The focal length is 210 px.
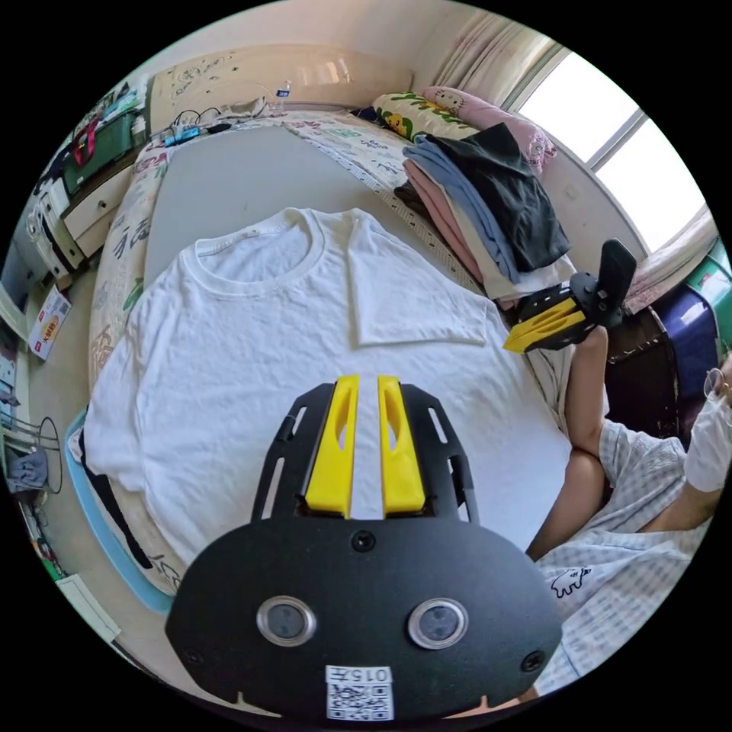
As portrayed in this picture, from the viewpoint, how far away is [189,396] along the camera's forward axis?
0.162m

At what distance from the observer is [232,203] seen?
10.01 inches

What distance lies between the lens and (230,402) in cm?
17.4

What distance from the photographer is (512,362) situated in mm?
295

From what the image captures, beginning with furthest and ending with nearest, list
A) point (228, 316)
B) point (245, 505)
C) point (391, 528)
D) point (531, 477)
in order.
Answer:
point (531, 477) → point (228, 316) → point (245, 505) → point (391, 528)

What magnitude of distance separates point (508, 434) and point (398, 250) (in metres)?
0.313

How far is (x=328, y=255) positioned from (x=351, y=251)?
35mm

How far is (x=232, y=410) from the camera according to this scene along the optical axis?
0.564ft

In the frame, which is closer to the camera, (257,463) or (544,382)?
(257,463)

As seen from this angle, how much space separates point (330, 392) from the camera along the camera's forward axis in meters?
0.106

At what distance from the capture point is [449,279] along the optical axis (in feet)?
1.070

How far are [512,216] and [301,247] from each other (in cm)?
36.7

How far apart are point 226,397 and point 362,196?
0.428 metres

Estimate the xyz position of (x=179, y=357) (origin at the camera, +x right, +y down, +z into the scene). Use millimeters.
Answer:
(-196, -15, 168)

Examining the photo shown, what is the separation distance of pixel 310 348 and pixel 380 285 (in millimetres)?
125

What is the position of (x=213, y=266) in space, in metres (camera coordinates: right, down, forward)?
(-0.193, -0.132, 0.203)

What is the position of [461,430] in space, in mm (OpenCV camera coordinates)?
(109, 68, 234)

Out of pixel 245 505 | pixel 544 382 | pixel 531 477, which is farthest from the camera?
pixel 544 382

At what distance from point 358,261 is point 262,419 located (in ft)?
0.741

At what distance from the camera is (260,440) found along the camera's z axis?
0.565ft

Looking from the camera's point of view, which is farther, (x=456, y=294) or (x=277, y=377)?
(x=456, y=294)

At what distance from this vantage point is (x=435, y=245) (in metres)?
0.349

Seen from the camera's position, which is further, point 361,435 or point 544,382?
point 544,382
